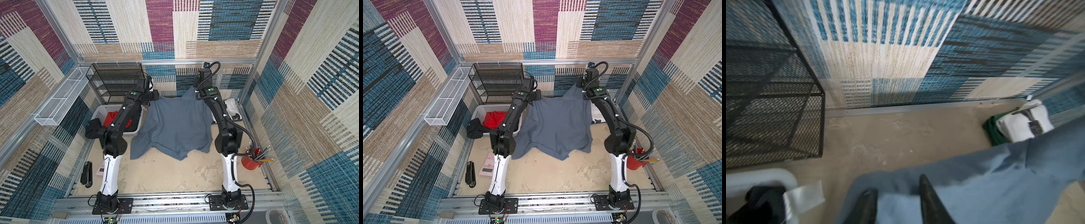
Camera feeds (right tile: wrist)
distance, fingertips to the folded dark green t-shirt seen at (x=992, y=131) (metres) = 0.424
